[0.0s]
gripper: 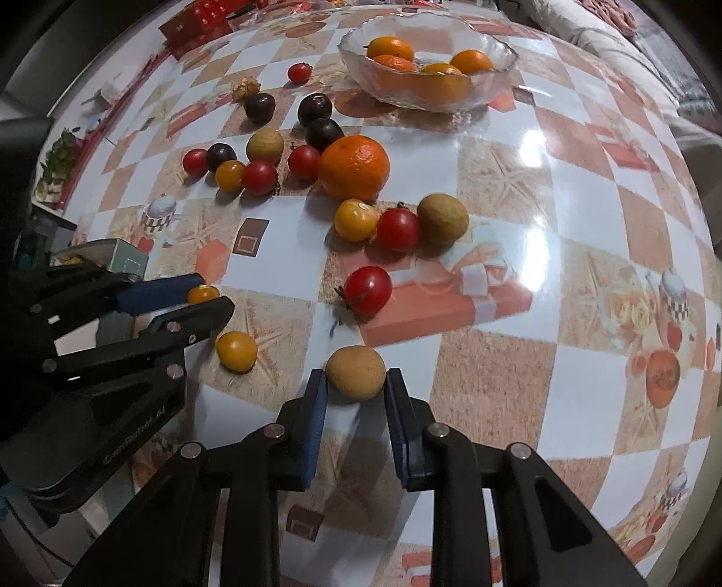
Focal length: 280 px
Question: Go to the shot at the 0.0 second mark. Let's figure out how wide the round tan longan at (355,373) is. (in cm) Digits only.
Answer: 2.6

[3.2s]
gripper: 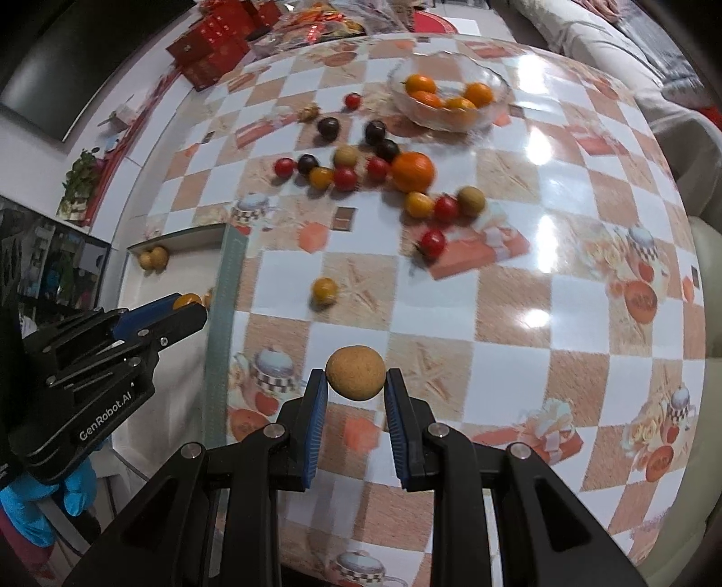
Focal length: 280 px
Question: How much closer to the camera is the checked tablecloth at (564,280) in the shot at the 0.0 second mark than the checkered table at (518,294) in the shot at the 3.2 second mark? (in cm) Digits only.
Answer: 7.0

